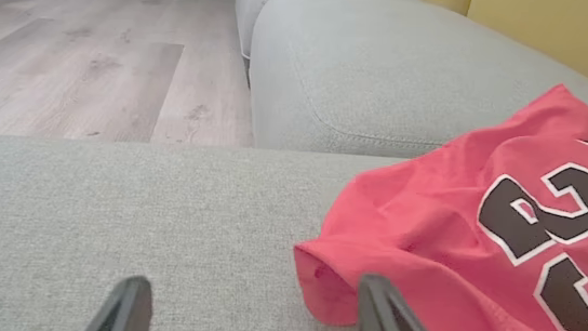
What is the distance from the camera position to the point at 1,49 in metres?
1.982

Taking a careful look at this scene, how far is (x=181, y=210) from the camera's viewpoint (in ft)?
1.051

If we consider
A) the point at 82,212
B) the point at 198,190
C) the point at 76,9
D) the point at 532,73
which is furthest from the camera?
the point at 76,9

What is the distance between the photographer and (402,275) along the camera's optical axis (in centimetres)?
21.8

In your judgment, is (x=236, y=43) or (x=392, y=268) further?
(x=236, y=43)

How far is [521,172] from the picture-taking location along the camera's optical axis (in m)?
0.288

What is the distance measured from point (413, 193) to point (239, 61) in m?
1.994

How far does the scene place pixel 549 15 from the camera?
1.229 metres

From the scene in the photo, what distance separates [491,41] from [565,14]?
0.208m

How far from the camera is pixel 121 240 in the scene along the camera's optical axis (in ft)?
0.929

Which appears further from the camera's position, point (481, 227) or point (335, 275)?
point (481, 227)

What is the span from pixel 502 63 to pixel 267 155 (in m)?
0.583

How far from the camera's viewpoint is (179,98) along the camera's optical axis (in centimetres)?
170.1

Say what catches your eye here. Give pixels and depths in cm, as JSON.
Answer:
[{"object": "big sofa", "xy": [318, 52], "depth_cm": 90.5}]

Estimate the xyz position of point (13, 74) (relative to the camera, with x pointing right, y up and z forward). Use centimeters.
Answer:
(-92.0, 30.2, 172.0)

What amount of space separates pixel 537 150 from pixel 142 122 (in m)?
1.303

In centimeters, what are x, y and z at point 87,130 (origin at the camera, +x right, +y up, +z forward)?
(-54.6, 9.4, 138.4)

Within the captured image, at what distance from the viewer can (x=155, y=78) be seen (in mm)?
1861
